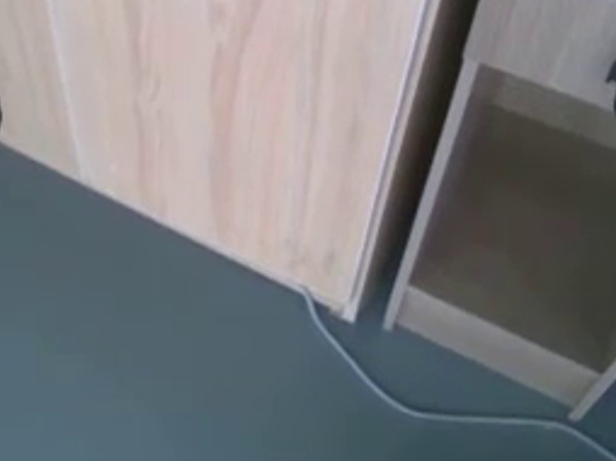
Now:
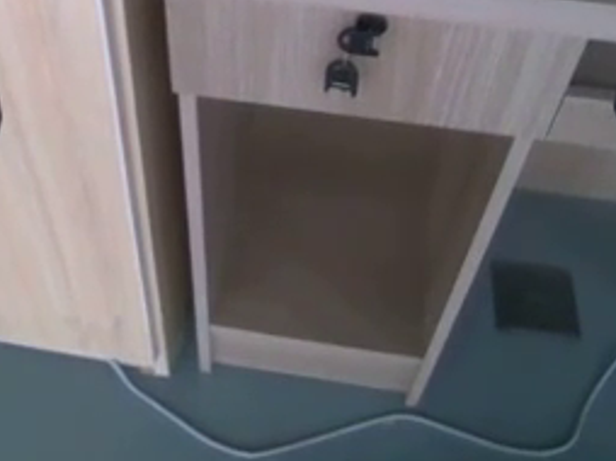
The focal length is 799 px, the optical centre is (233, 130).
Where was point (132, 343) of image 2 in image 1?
[338, 278]
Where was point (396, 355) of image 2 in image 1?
[576, 363]
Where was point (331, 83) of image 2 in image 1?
[613, 78]
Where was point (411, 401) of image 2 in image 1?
[574, 415]
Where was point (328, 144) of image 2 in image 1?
[552, 159]
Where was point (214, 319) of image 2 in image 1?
[413, 280]
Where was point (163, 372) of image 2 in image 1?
[350, 317]
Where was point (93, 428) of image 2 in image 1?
[278, 345]
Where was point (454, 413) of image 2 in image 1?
[614, 440]
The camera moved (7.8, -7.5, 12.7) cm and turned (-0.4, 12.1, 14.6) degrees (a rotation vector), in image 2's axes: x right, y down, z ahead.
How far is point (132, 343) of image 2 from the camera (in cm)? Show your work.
Same point in image 1: (338, 278)
Lens distortion: small
Corrected for the turn = (338, 278) rotated by (0.4, -12.1, -14.6) degrees = (203, 261)
Parallax in y = 261 - 343 = -82 px
Pixels from centre = 261 - 130 = 131 px
Depth = (focal length * move down - pixels from centre * move ahead) / parallax = (799 * (-7.5) - 131 * 12.7) / (-82) = (-5992.5 - 1663.7) / (-82) = -7656.2 / (-82) = 93.4 cm
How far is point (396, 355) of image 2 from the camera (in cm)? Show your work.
Same point in image 1: (576, 363)
Lens distortion: small
Corrected for the turn = (576, 363) rotated by (0.4, -12.1, -14.6) degrees = (434, 274)
Parallax in y = 274 - 355 = -81 px
Pixels from centre = 274 - 130 = 144 px
Depth = (focal length * move down - pixels from centre * move ahead) / parallax = (799 * (-7.5) - 144 * 12.7) / (-81) = (-5992.5 - 1828.8) / (-81) = -7821.3 / (-81) = 96.6 cm
